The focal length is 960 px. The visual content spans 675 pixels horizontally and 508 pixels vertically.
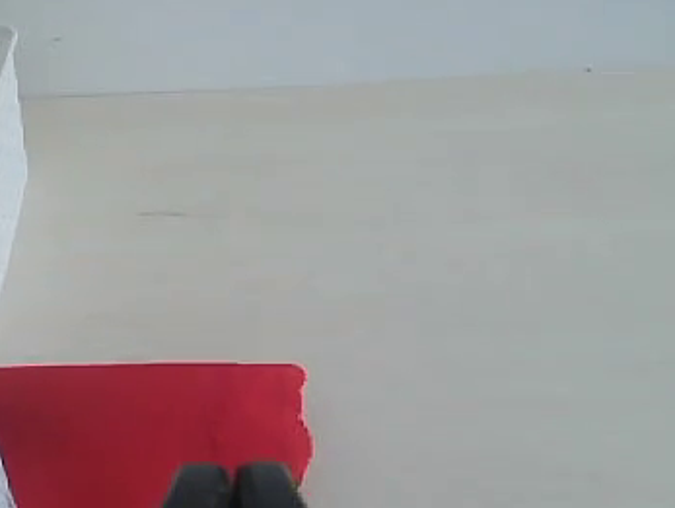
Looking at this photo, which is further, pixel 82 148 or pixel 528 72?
pixel 528 72

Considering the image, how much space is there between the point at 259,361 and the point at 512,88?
300 millimetres

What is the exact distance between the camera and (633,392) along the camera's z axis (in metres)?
0.462

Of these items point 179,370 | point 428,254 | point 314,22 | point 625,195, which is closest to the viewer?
point 179,370

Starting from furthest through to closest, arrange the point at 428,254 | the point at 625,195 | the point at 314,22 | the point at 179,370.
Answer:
the point at 314,22, the point at 625,195, the point at 428,254, the point at 179,370

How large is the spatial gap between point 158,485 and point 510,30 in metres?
0.405

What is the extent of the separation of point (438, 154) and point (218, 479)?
50.9 cm

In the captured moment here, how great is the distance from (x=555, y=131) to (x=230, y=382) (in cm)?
30.3

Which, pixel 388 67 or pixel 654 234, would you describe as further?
pixel 388 67

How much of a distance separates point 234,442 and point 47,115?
32.3cm

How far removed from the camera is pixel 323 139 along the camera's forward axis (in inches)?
24.27

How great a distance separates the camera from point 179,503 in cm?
10.2

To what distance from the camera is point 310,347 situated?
47.6 centimetres

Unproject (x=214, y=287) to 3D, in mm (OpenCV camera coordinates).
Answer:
(-65, 18, 507)

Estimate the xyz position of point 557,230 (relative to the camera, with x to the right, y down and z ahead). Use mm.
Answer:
(121, -13, 551)

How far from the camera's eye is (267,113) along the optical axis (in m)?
0.640

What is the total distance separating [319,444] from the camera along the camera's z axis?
0.430m

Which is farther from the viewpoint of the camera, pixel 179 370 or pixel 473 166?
pixel 473 166

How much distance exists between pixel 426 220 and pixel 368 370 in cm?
12.2

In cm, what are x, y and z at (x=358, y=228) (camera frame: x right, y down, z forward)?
(1.2, -1.4, 54.9)

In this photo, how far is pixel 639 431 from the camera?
0.445m

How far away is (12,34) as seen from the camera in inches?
21.27

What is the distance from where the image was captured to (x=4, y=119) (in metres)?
0.510
